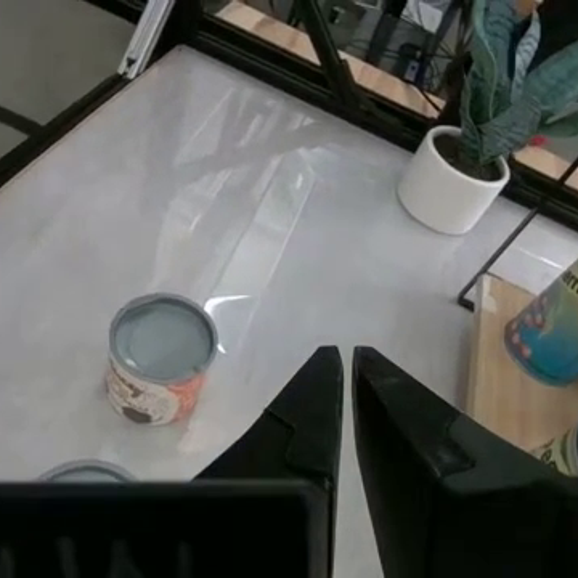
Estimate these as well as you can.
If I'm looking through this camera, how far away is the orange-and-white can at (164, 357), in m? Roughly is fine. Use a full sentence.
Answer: The orange-and-white can at (164, 357) has a depth from the camera of 0.31 metres.
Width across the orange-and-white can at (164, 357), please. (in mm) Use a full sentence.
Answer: A grasp on the orange-and-white can at (164, 357) requires a jaw opening of about 60 millimetres.
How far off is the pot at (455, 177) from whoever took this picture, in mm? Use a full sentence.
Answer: In camera coordinates, the pot at (455, 177) has a depth of 520 millimetres.
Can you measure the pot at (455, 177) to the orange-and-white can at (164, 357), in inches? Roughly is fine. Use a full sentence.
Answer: The straight-line distance between the pot at (455, 177) and the orange-and-white can at (164, 357) is 14 inches.
